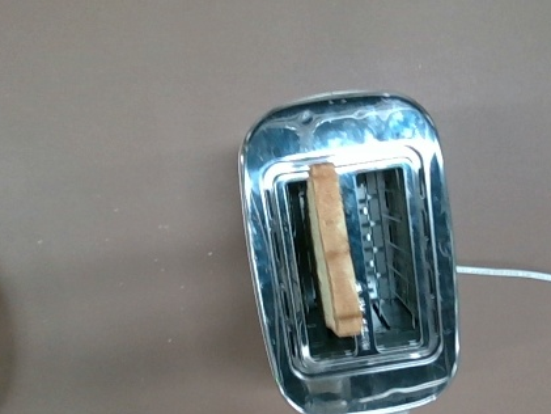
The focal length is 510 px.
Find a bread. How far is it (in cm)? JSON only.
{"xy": [337, 249], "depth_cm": 33.3}
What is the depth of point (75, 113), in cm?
51.8
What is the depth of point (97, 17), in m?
0.50
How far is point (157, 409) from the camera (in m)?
0.58
